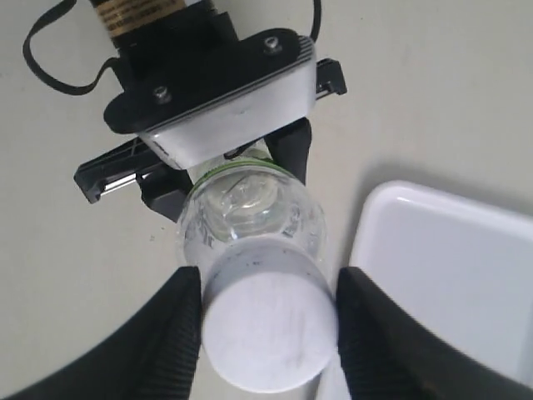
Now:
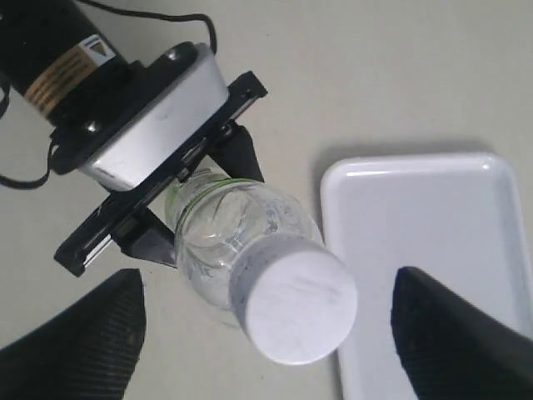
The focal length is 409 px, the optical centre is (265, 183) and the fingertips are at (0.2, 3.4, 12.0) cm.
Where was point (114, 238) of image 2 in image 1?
[138, 180]
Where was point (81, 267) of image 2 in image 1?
[96, 195]
